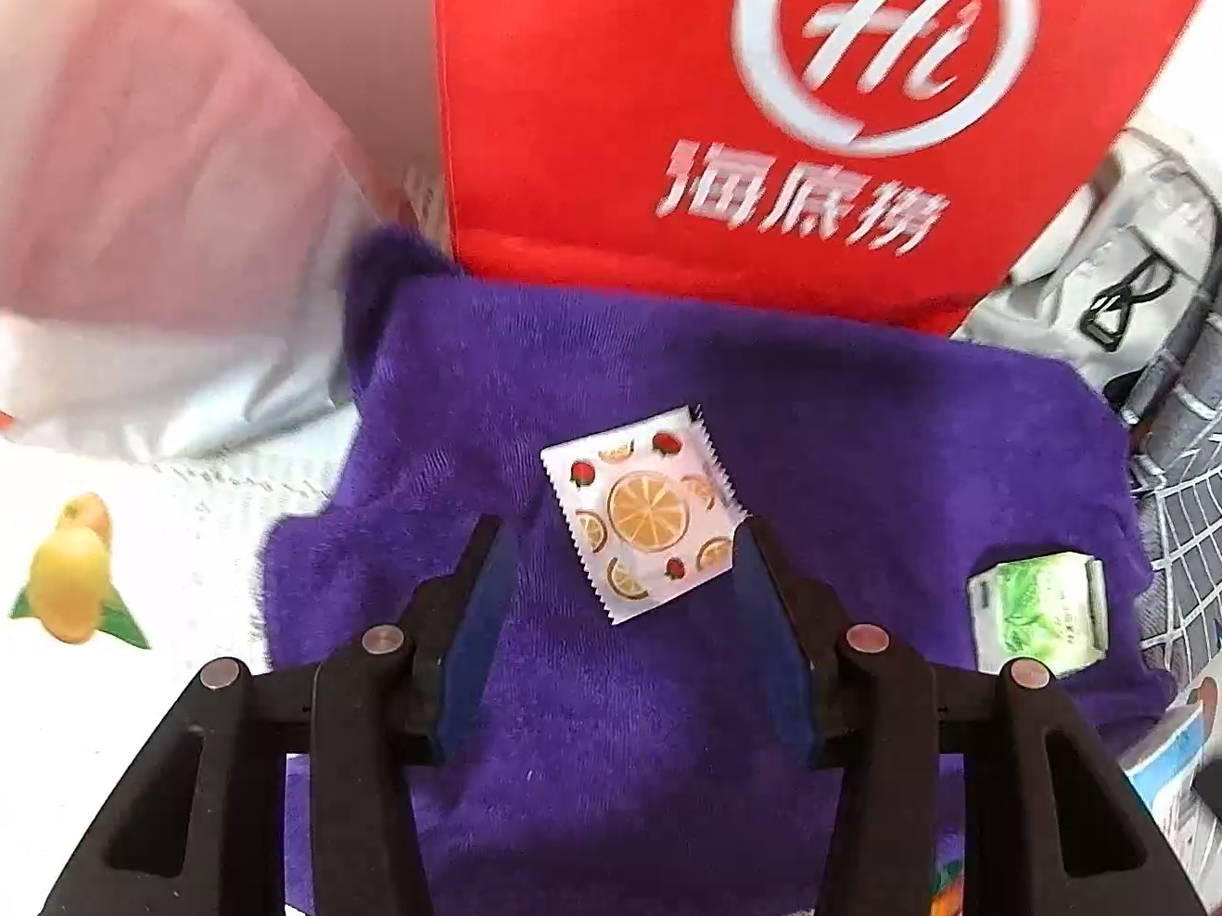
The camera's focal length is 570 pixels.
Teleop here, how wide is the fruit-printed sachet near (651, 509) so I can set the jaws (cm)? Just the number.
6.1
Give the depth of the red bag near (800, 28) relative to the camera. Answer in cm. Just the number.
11.4
